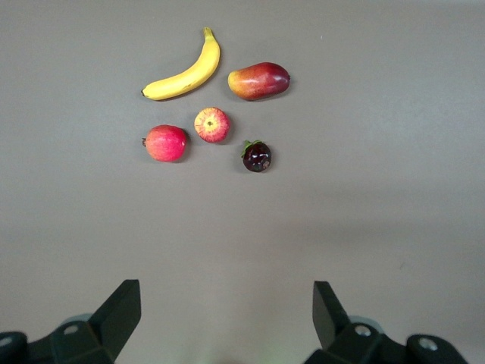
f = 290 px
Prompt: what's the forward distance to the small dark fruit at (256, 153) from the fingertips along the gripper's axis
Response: ~431 mm

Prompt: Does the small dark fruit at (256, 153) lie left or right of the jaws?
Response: Right

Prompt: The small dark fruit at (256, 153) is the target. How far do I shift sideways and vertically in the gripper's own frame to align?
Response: Right by 33 mm and up by 88 mm

